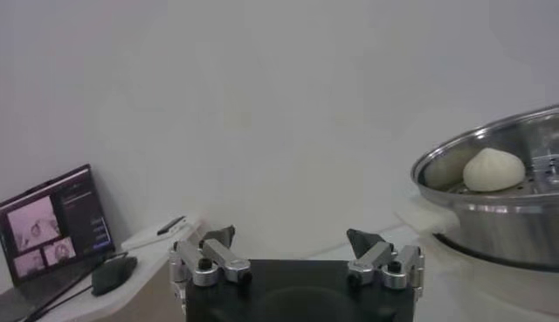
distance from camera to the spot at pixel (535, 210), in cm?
24.0 centimeters
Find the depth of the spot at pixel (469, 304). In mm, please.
363 millimeters
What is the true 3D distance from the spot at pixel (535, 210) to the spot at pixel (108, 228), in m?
0.891 meters
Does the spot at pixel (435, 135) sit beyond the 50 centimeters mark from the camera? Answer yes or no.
Yes
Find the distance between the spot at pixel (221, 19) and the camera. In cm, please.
70.2 centimeters
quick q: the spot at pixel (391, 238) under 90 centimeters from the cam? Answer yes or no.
Yes
